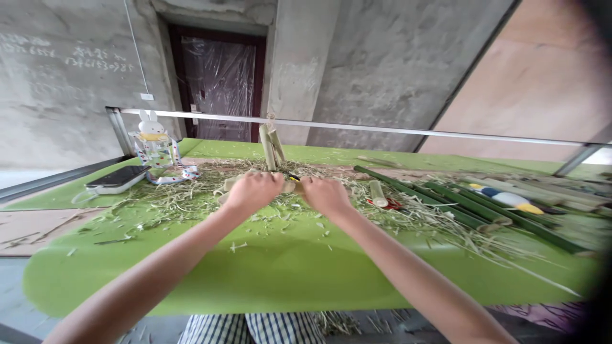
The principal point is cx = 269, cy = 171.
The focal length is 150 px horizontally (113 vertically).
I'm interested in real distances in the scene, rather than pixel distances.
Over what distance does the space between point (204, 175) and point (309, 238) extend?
1.390 ft

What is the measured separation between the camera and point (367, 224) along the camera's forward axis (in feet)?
0.793

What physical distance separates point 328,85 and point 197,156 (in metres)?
2.125

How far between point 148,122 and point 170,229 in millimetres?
496

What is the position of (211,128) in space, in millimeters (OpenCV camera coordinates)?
(-823, -805, 2159)

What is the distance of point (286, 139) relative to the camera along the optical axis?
1769 millimetres

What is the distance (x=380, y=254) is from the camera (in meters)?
0.228

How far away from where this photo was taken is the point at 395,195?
20.62 inches

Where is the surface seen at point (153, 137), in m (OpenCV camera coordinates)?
(-0.409, -0.159, 0.537)

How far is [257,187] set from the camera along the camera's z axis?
241 mm

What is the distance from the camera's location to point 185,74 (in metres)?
1.692

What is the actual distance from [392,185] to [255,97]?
187.2 cm

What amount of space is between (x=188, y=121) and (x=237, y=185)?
225.3cm

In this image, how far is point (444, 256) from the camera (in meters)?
0.283

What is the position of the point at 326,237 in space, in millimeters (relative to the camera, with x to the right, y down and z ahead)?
(113, 171, 298)

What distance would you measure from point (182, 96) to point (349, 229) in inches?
92.02

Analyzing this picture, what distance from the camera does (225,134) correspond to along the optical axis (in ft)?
7.242

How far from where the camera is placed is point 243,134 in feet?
7.122
